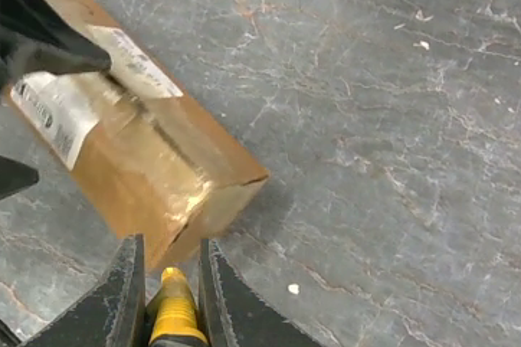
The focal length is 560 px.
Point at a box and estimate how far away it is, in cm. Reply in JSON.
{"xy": [161, 170], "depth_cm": 32.0}
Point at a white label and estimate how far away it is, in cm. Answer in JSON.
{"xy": [59, 111], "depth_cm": 35.5}
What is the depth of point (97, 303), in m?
0.099
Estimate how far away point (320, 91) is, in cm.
41.5
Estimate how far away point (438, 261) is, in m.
0.363
